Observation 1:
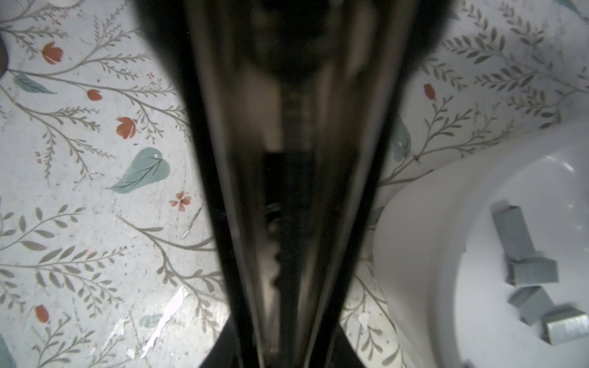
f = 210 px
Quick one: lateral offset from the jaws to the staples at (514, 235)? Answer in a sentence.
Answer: It's 5.5 in right.
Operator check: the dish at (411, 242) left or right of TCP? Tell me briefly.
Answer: Right.
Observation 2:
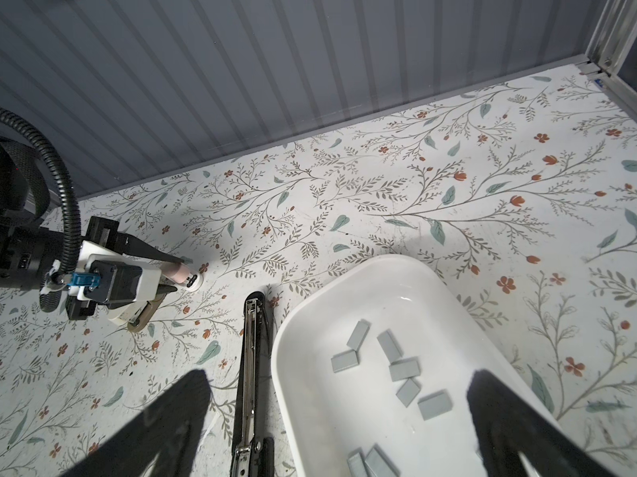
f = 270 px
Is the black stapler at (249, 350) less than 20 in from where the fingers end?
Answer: yep
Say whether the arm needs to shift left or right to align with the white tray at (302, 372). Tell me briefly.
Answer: Confirmed: left.
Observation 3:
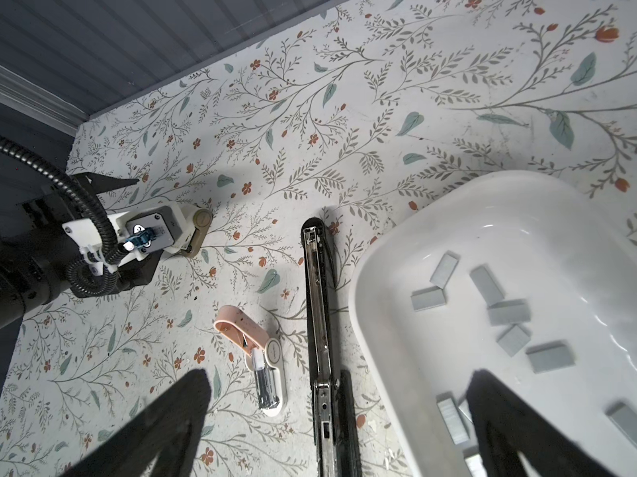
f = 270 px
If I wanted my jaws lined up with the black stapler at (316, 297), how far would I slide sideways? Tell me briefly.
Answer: Should be 0.7 in left.
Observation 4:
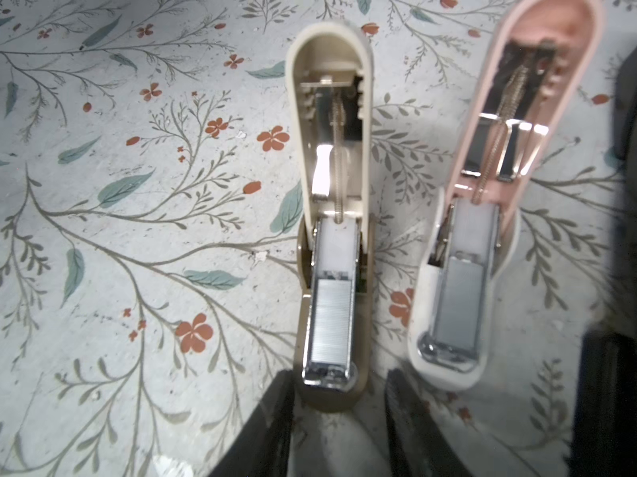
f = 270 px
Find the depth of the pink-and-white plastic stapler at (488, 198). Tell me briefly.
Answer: About 3.7 in.
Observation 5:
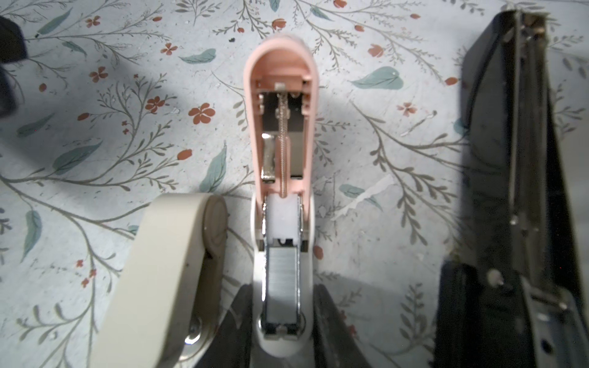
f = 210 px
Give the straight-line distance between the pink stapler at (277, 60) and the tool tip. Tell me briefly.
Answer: Looks like 3.5 in.
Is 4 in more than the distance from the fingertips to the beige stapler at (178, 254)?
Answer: yep
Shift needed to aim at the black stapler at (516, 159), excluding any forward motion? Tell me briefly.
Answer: 4.0 in right and 2.2 in up, roughly.
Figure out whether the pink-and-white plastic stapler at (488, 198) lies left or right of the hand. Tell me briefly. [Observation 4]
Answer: Going by the photo, right.
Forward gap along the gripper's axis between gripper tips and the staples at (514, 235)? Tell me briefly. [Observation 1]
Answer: About 1.3 in.
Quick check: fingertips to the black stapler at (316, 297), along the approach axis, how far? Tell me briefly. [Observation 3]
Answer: Estimated 5.4 in.
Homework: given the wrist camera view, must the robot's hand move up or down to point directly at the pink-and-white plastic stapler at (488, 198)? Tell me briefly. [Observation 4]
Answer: Up, in its own frame.
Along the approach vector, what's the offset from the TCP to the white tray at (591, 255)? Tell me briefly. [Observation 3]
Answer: About 3.3 in.
